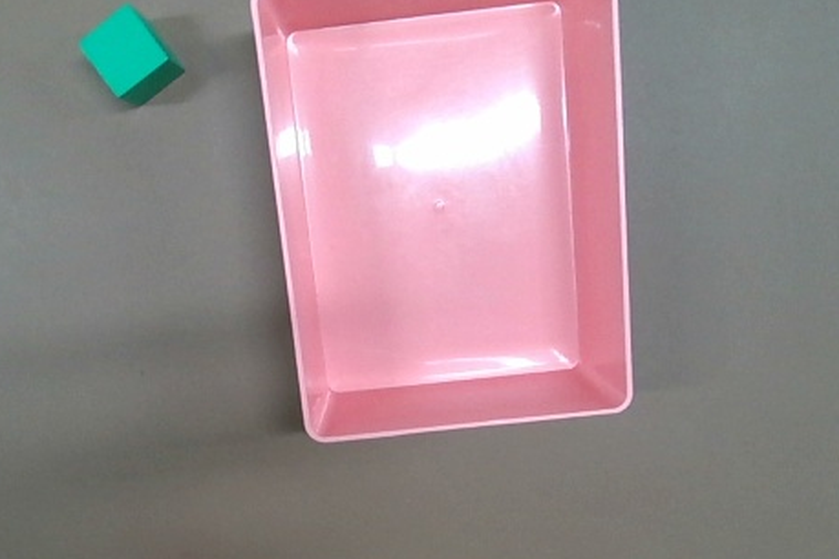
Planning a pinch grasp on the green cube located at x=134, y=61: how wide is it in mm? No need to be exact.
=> 53mm.
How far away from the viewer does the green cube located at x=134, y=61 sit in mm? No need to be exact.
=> 517mm.
